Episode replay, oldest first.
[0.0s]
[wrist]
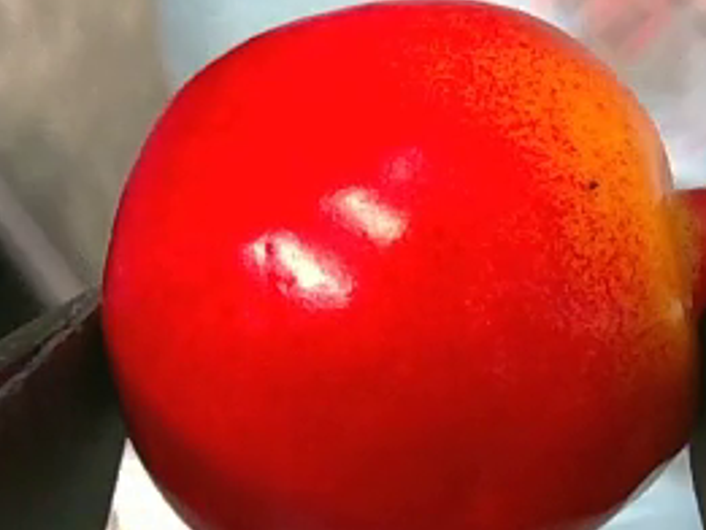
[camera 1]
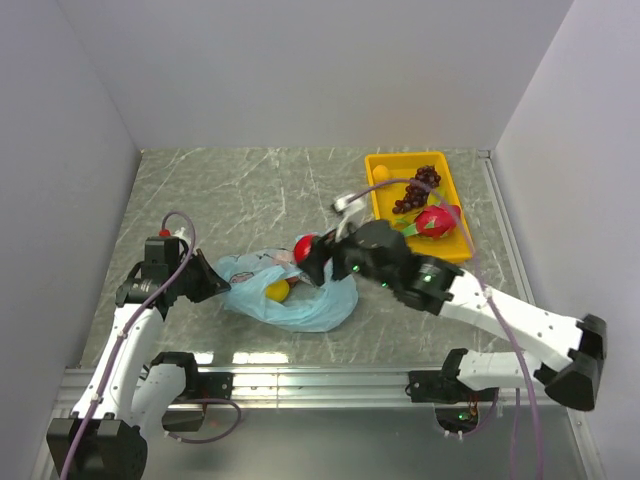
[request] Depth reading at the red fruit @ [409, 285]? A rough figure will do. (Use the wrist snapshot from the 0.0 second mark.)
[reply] 11 cm.
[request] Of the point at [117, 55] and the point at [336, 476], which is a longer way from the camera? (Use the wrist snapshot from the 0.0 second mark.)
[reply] The point at [117, 55].
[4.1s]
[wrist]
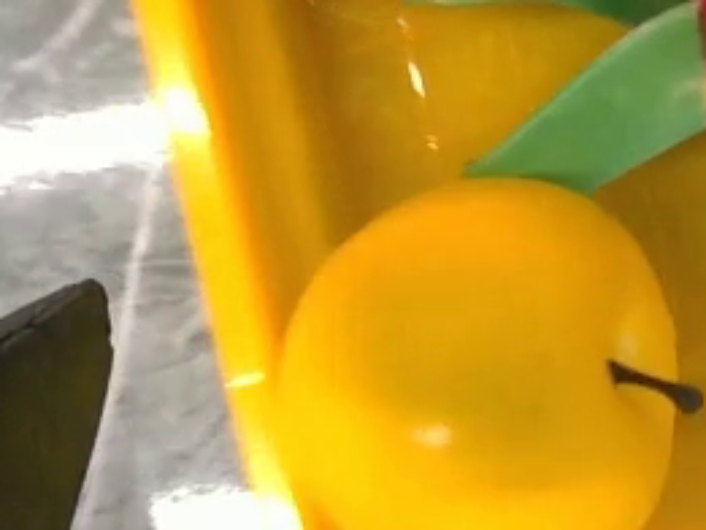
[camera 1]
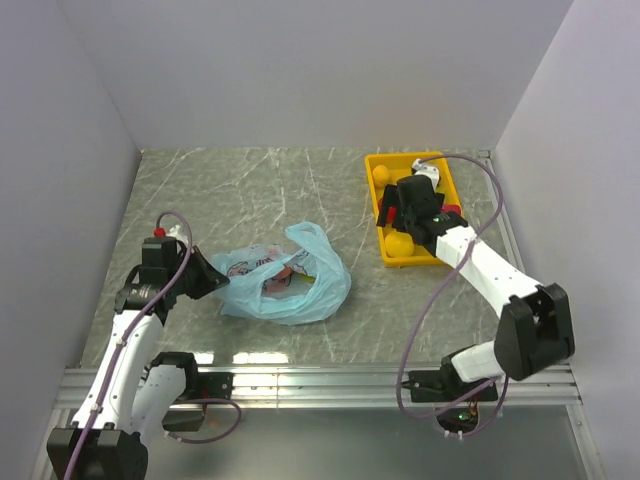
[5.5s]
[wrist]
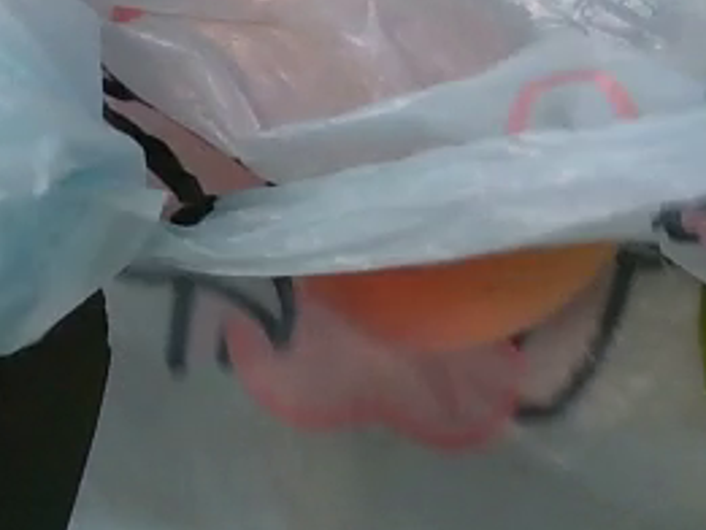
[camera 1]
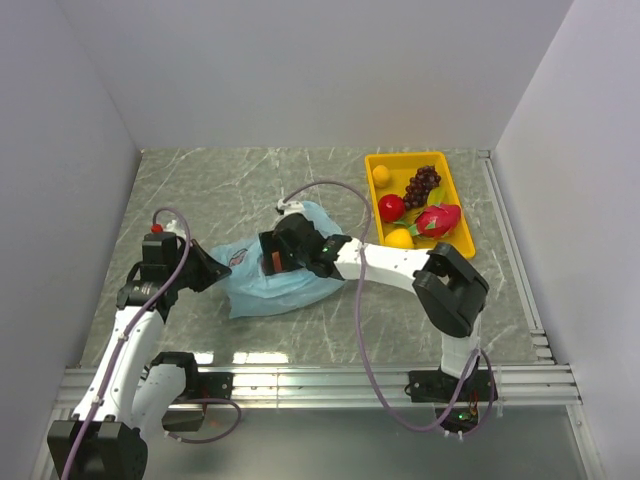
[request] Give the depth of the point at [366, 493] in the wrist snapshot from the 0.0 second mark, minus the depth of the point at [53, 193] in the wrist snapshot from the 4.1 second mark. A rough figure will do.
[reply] -18 cm.
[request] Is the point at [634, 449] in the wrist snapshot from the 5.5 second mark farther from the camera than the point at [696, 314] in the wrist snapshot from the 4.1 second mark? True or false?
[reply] False.
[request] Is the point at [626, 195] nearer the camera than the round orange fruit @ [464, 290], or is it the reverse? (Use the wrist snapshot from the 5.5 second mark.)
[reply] The point at [626, 195].
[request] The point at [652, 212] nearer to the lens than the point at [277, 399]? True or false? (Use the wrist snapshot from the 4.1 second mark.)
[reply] False.
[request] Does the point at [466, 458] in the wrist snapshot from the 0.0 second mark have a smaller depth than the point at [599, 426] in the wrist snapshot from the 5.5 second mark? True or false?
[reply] True.
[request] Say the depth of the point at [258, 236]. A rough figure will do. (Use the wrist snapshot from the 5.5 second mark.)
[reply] 14 cm.
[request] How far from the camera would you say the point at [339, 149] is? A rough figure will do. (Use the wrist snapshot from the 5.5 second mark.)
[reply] 15 cm.
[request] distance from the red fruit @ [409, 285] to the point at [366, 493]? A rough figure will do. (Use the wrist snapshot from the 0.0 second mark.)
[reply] 2 cm.
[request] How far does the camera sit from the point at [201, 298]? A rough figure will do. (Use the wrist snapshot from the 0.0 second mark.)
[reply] 12 cm.
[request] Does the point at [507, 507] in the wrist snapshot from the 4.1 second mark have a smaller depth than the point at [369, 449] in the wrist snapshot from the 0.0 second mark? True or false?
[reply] False.
